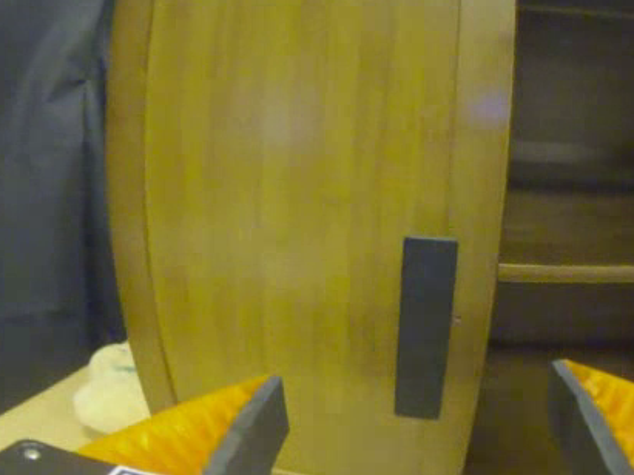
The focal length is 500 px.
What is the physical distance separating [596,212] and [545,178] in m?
0.162

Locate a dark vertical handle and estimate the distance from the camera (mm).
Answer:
(426, 326), 307 mm

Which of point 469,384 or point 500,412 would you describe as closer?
point 469,384

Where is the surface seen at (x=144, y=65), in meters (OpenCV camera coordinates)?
(-0.129, -0.131, 0.319)

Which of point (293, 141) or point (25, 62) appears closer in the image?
point (293, 141)

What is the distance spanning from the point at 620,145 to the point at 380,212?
447mm

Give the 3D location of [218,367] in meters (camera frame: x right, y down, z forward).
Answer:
(-0.083, 0.124, 0.391)

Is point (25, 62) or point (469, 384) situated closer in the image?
point (469, 384)

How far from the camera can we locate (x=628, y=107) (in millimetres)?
526

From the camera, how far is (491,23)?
0.243 metres

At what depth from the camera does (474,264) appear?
11.64 inches

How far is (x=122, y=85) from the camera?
1.087 ft

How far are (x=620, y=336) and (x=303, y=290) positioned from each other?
0.569 metres

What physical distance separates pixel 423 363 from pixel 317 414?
0.385 ft

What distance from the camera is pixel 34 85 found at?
2.975ft

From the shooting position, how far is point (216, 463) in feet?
0.364

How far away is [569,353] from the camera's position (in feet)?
2.081

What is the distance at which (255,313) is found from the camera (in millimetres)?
357
